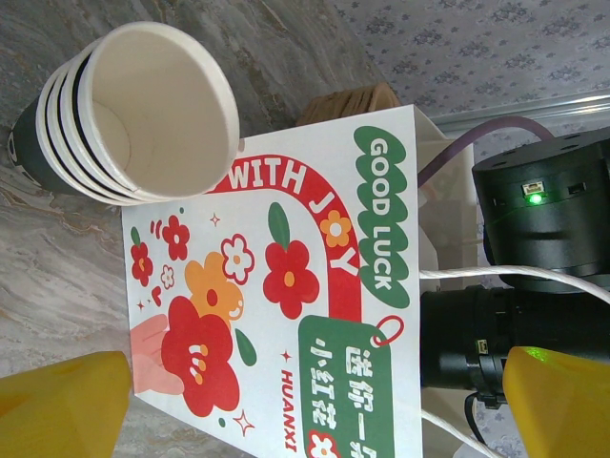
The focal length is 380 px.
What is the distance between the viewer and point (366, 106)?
0.41m

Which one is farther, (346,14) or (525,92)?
(525,92)

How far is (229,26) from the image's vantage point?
42.4 centimetres

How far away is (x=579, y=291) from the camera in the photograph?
0.530 ft

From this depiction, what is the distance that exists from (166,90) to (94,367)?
195mm

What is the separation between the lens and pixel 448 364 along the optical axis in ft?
0.66

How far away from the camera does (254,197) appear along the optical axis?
0.752 ft

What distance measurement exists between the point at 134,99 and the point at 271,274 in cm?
14.7

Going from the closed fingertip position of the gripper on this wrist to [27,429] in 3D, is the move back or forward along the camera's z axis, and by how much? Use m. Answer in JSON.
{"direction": "back", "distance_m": 0.031}

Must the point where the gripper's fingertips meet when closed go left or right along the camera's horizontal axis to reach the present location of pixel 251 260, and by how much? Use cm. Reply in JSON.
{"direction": "left", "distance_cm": 3.8}

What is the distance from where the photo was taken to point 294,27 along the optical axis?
1.690 feet

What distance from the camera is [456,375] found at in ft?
0.66

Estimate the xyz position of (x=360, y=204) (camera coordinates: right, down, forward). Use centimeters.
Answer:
(2.5, -1.2, 18.7)

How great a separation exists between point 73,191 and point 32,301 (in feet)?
0.36

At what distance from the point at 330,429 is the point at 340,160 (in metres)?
0.15

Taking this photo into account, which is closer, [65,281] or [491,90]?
[65,281]

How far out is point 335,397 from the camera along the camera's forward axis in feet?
0.68

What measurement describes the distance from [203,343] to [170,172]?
12.7 cm

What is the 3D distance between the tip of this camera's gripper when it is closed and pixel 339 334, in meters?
0.11

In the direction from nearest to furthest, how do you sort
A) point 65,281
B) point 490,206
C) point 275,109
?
point 490,206
point 65,281
point 275,109

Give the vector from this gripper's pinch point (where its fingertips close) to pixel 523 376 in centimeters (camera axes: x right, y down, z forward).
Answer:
(4.8, -0.1, -0.8)

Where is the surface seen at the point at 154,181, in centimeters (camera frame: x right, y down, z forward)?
(-10.9, -3.4, 26.3)

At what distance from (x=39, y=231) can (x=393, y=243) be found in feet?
0.87

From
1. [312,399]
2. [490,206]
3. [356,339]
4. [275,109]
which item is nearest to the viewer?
[490,206]

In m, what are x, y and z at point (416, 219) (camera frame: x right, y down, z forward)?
(0.049, -0.004, 0.170)

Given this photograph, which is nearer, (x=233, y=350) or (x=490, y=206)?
(x=490, y=206)

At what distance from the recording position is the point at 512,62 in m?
0.67
